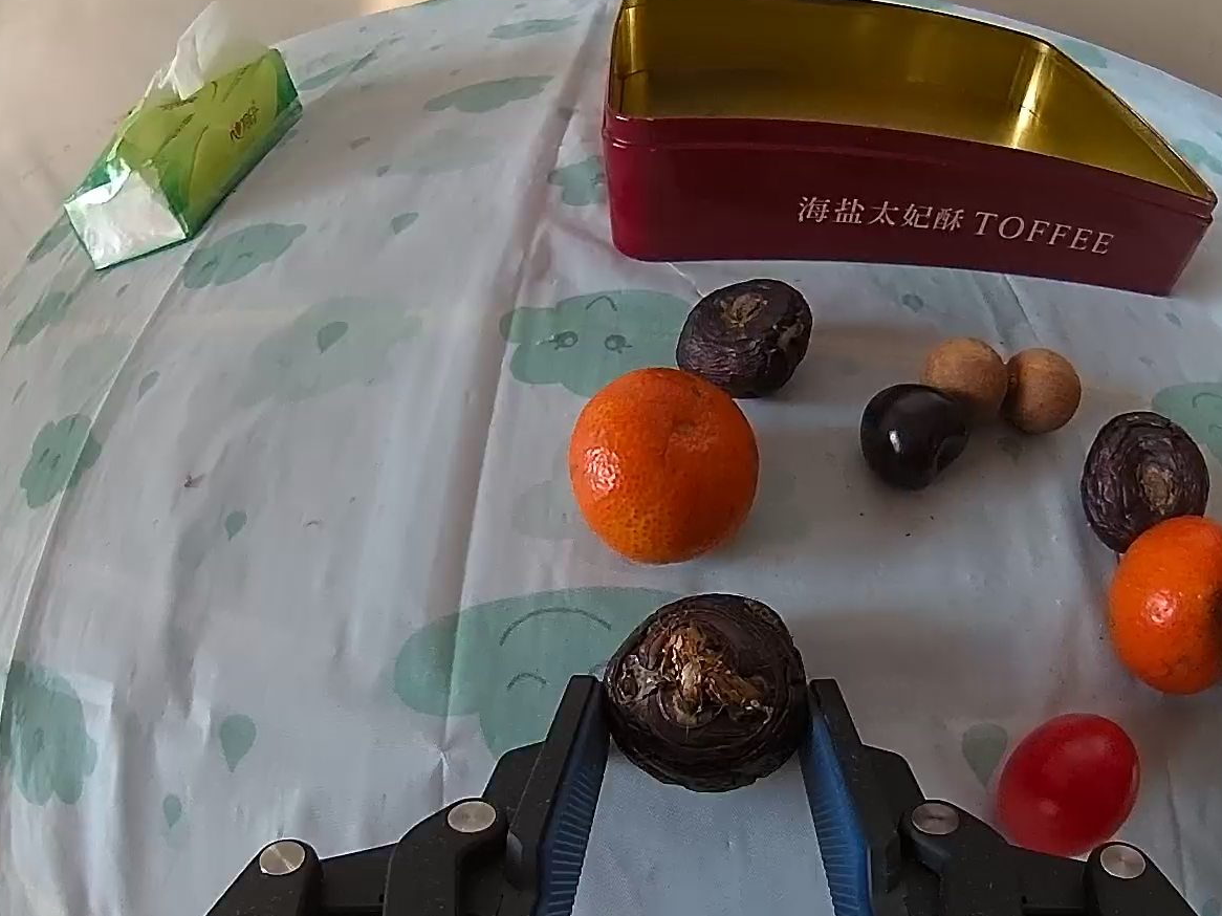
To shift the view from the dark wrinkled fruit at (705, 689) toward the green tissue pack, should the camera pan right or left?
left
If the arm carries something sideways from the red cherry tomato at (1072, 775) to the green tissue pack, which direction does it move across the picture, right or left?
left
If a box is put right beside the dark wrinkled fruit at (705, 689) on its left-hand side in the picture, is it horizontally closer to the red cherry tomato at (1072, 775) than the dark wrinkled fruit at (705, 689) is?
no
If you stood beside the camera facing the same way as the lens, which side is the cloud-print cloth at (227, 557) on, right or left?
left
